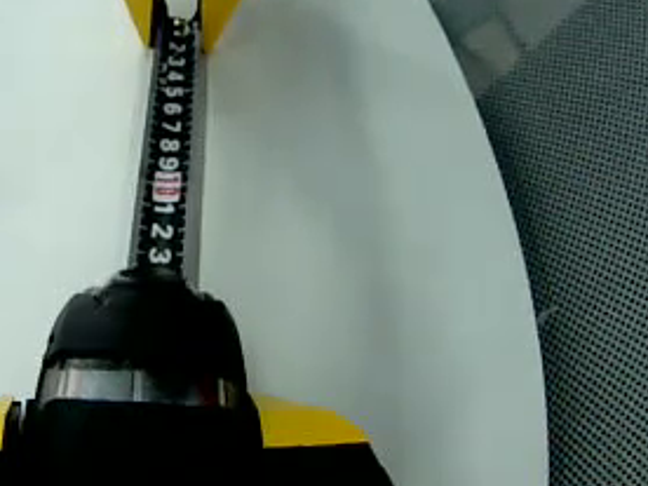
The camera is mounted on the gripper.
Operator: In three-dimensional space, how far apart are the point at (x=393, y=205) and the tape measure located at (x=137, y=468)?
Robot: About 17.7 cm, straight-line.
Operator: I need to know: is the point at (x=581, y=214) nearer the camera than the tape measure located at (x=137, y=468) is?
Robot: No.
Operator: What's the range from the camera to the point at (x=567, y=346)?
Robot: About 24.6 cm.
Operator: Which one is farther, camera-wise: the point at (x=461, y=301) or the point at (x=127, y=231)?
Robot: The point at (x=461, y=301) is the more distant one.
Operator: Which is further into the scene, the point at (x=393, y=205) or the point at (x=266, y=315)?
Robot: The point at (x=393, y=205), I'd say.
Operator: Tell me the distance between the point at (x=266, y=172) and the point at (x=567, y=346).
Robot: roughly 18.6 cm
